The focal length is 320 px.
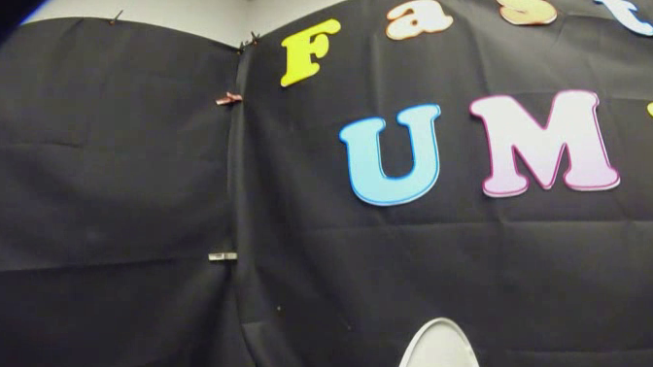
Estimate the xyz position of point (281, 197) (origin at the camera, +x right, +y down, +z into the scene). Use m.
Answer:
(-0.161, 0.053, 1.132)

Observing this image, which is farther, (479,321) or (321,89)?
(321,89)

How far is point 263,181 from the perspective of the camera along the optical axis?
1213mm

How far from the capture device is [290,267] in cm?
108.2

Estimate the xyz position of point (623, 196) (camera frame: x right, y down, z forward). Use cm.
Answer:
(70.0, -2.2, 52.8)

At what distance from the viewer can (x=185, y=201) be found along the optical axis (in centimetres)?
113.8

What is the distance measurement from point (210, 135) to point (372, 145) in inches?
28.68

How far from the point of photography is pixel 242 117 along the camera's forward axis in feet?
4.495

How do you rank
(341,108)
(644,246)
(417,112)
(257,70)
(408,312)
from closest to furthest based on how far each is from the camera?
(644,246)
(408,312)
(417,112)
(341,108)
(257,70)

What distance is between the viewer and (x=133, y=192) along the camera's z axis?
1.003 metres

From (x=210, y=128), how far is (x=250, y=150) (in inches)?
9.06

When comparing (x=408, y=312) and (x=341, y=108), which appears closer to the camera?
(x=408, y=312)

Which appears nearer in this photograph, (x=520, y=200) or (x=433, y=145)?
(x=520, y=200)

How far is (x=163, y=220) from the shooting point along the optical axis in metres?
1.059

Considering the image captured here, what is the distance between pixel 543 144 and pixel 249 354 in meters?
1.367

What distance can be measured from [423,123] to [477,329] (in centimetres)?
67.7

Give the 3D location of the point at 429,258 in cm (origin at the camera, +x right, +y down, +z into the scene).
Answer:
(27.4, 22.5, 78.9)

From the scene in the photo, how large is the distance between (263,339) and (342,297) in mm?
452

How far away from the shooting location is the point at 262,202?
119.8 centimetres

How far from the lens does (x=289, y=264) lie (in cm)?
108.6

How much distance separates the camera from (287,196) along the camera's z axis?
1115 mm

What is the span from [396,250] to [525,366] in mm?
522

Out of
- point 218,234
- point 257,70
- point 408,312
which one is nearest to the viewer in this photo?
point 408,312
